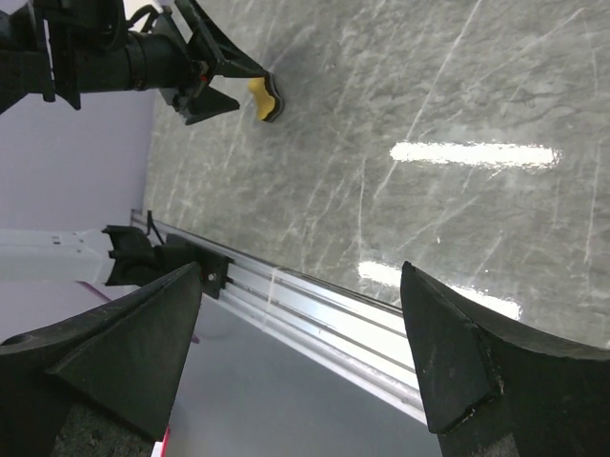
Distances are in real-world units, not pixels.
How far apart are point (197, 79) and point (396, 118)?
21.9cm

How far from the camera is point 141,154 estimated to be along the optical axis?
2.745 feet

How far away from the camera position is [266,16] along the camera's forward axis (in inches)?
21.28

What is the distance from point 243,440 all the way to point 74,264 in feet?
1.104

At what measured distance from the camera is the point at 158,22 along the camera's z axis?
0.393m

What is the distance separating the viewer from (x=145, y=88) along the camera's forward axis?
393 mm

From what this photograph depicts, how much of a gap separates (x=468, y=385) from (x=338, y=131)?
1.247 ft

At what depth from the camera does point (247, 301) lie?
21.28 inches

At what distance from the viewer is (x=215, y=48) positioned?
0.394m

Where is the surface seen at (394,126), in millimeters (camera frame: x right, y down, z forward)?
(84, -103, 385)

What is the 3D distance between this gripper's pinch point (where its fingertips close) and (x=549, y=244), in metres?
0.231

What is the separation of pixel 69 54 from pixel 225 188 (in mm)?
295

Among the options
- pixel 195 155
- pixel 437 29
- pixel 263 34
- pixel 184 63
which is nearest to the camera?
pixel 437 29

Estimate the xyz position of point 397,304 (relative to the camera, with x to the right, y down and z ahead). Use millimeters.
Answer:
(85, 78, 374)

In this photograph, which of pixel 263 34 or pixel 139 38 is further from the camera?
pixel 263 34

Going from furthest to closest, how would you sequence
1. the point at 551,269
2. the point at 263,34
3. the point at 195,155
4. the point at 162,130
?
the point at 162,130
the point at 195,155
the point at 263,34
the point at 551,269

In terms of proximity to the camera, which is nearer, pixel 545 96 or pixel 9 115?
pixel 545 96

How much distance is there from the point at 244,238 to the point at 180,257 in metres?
0.126

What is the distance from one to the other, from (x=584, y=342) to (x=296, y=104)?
0.394 m

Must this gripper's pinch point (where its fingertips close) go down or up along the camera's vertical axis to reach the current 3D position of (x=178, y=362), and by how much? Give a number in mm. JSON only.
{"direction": "down", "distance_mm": 26}

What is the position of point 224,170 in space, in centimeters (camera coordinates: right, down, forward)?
(-14.1, -8.9, 60.0)

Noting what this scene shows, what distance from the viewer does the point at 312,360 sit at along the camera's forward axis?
1.473 feet

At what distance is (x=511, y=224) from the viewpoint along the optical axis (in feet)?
0.997

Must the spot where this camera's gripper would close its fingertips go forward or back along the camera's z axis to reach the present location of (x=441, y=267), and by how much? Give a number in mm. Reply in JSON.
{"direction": "forward", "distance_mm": 195}

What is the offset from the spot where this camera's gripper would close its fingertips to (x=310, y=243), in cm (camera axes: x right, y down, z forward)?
(0.2, 0.2, 31.2)

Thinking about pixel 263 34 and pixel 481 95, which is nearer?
pixel 481 95

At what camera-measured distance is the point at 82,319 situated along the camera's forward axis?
0.289 feet
